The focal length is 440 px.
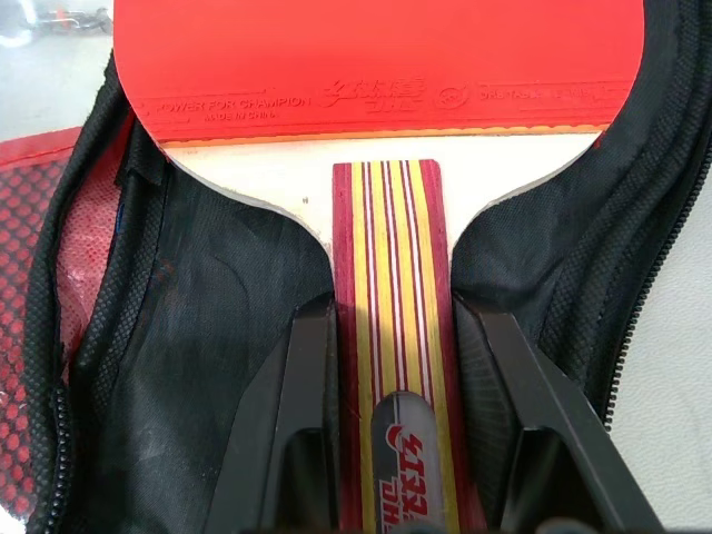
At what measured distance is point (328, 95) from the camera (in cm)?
10.6

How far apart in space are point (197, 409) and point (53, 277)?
4.9 cm

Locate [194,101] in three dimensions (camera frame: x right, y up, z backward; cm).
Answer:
(-3.8, 4.0, -10.5)

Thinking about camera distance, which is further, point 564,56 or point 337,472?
point 564,56

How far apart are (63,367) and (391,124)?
0.095m

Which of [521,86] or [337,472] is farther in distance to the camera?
[521,86]

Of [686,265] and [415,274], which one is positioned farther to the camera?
[686,265]

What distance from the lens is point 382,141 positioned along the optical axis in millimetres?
103

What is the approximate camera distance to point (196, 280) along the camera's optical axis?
0.115m

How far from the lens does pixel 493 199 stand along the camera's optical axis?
0.328 ft

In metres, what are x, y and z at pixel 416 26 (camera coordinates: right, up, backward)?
(0.016, 0.060, -0.109)

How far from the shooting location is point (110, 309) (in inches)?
4.23

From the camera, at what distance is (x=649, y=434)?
107 millimetres

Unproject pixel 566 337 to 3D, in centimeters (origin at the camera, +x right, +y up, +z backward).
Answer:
(5.2, -1.7, -10.6)

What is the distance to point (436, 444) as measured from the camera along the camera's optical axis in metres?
0.078

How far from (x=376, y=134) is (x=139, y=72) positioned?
60mm

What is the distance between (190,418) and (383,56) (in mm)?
98

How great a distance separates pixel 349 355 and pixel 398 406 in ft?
0.042

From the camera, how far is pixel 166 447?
98 millimetres

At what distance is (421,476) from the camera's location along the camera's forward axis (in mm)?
76

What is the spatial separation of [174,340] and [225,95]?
0.201ft
